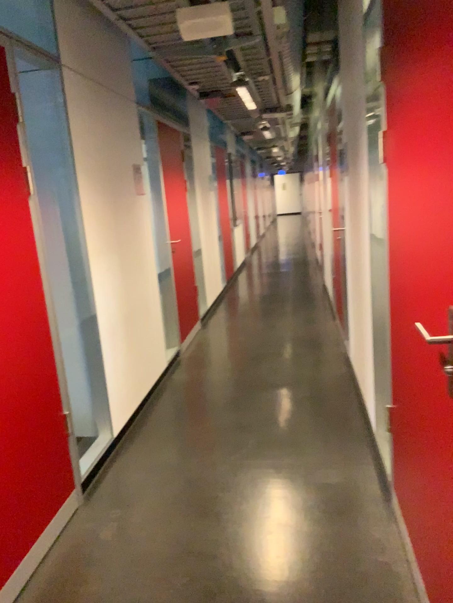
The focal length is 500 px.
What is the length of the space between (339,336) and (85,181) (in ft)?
9.58

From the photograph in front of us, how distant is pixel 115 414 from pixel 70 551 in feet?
3.31

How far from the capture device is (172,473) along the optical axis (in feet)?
8.81

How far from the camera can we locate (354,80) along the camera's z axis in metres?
2.81

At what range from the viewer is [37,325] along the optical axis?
7.11ft

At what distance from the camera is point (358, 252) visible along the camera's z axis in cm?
302

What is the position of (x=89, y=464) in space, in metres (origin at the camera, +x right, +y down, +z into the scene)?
(-0.74, 0.92, 2.76)

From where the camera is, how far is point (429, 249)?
1368 millimetres

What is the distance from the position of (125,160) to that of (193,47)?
3.04ft

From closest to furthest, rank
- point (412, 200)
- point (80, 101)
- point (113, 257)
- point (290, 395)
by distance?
1. point (412, 200)
2. point (80, 101)
3. point (113, 257)
4. point (290, 395)

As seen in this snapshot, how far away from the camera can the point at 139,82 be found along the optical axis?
3.73 meters

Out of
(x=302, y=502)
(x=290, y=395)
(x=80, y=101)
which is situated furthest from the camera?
(x=290, y=395)

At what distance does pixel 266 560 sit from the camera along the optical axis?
2002 mm

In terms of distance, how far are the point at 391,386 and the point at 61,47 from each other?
230 cm

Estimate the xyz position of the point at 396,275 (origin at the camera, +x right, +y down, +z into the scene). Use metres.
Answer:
(0.64, -0.07, 1.88)

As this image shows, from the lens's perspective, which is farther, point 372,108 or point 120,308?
point 120,308

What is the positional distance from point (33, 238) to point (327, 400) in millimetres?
2196

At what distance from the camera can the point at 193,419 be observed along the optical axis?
3.33 m

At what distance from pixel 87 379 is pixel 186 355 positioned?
177 cm

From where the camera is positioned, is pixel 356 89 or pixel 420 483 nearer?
pixel 420 483

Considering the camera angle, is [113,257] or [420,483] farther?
[113,257]

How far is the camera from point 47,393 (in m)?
2.22

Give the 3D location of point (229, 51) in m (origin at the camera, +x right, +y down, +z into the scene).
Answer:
(0.02, -1.50, 3.10)
